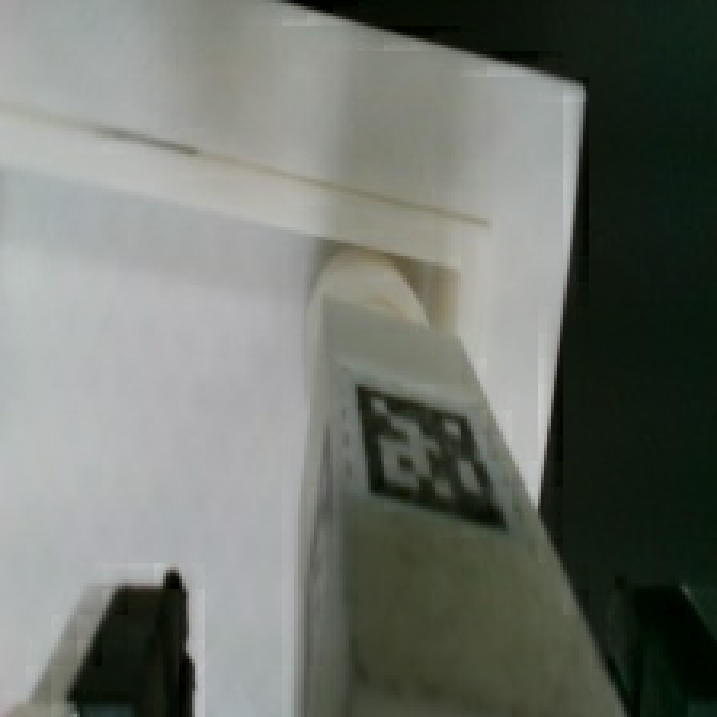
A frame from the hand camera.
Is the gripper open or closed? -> The gripper looks open, with its dark fingers well apart.
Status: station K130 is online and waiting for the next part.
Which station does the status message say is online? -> Station K130
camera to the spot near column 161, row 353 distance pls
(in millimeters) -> 145 millimetres
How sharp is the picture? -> Rather blurry and soft
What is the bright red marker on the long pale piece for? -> The marker on the long pale piece isn't red; it's a black and white square pattern.
